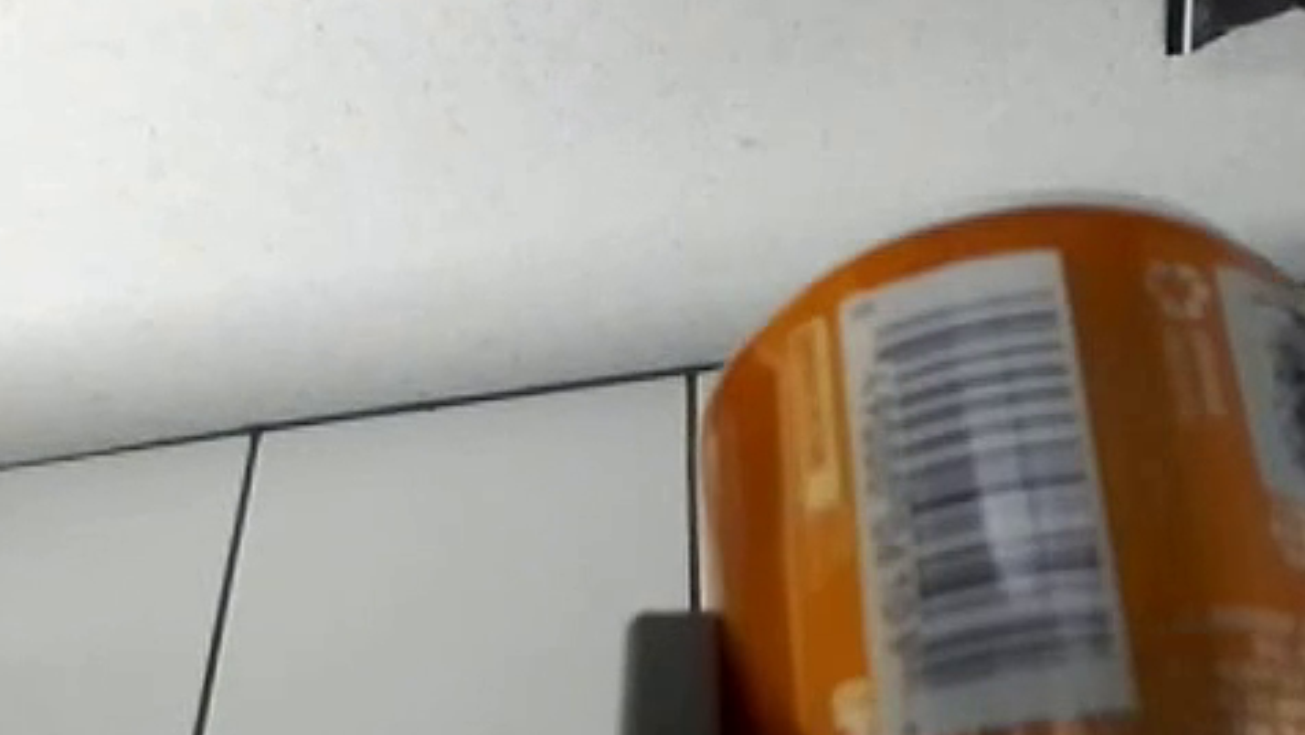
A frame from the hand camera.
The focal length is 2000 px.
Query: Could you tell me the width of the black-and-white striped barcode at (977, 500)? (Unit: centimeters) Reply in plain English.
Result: It's about 1.8 cm across.
